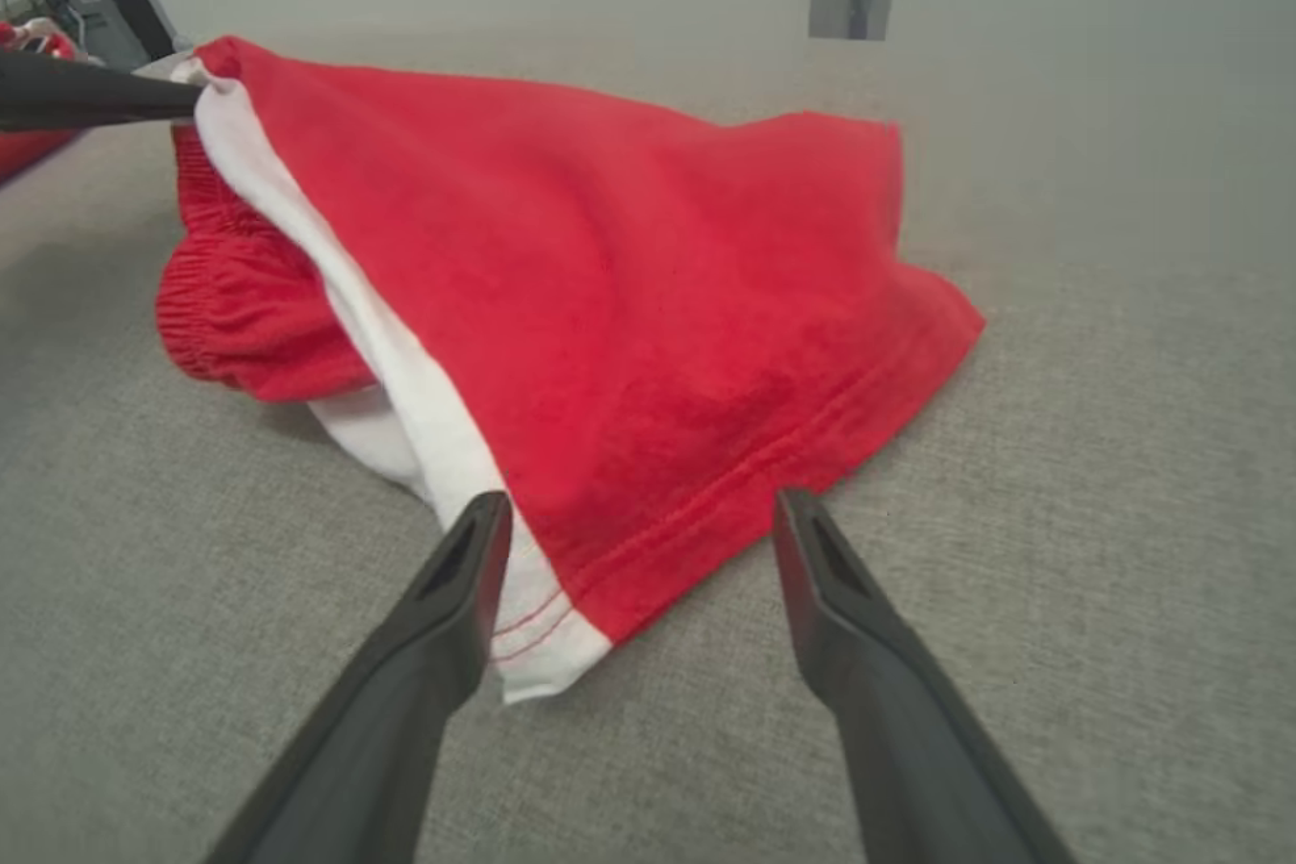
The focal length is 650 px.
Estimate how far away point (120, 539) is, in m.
0.196
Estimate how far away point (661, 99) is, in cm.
32.0
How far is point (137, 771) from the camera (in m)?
0.152
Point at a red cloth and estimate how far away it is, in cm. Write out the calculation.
Location: (609, 268)
Opposite edges: (163, 342), (892, 437)
Size in pixels = sqrt((892 - 163)^2 + (437 - 342)^2) = 735 px
Actual size ≈ 18.9 cm
Depth = focal length * actual size / size in pixels = 650 * 18.9 / 735 = 16.7 cm
